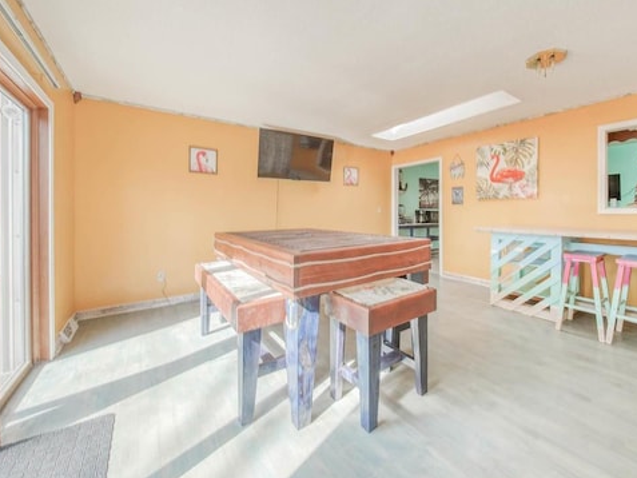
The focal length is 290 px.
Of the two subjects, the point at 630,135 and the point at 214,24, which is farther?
the point at 630,135

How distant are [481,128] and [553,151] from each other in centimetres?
101

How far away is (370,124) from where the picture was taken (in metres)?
3.96

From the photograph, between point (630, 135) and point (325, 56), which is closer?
point (325, 56)

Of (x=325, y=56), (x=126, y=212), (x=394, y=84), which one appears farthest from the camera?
(x=126, y=212)

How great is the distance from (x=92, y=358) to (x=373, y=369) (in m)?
2.18

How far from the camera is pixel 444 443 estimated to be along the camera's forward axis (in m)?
1.36

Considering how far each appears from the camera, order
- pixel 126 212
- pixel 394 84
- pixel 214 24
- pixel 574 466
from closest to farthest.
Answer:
pixel 574 466 < pixel 214 24 < pixel 394 84 < pixel 126 212

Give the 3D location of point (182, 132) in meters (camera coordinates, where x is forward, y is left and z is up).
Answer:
(3.64, 1.64, 1.30)

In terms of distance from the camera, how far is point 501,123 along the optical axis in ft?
12.6

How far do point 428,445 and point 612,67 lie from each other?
3.26m

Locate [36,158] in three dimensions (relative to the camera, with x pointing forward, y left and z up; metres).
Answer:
(2.27, 2.08, 0.60)

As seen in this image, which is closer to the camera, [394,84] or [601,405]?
[601,405]

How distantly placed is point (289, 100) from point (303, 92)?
0.89ft

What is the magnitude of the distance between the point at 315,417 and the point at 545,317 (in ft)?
8.90

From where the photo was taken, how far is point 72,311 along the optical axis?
302cm

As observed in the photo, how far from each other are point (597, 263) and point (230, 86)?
385 cm

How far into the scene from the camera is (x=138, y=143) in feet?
11.2

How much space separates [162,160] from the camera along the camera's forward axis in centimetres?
353

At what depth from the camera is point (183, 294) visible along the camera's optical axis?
12.3 ft

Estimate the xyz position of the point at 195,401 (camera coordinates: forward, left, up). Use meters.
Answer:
(1.76, 0.72, -0.97)

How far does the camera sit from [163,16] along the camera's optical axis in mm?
1885

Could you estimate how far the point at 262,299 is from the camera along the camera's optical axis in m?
1.55
